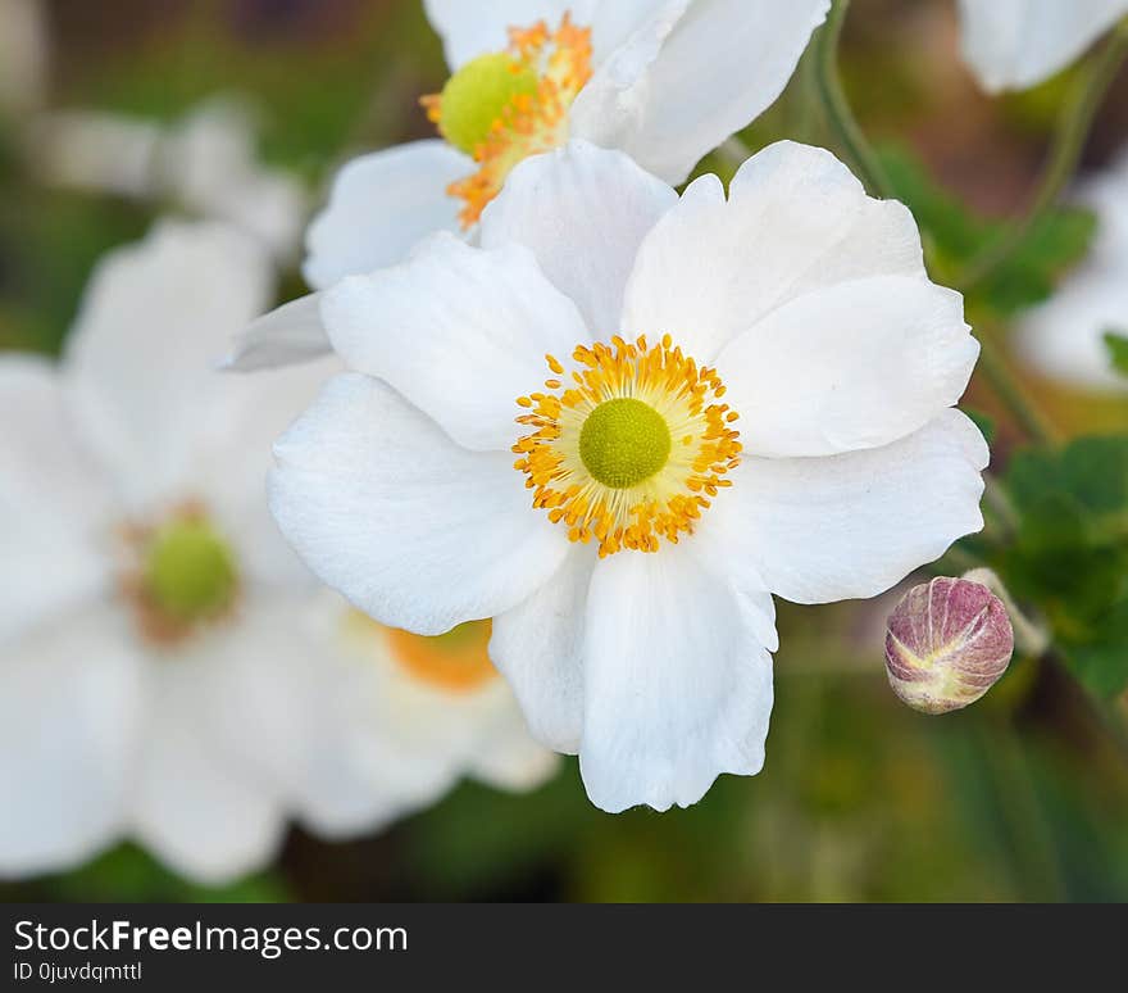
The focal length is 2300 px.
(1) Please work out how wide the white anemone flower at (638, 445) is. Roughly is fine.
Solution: 68 millimeters
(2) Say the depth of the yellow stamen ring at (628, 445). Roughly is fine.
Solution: 225 millimeters
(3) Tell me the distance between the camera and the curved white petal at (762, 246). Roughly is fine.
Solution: 222 millimeters
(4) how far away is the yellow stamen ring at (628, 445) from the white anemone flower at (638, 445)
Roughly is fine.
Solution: 1 millimeter
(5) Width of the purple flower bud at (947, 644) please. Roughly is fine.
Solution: 12 millimeters
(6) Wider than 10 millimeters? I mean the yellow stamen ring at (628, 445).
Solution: yes
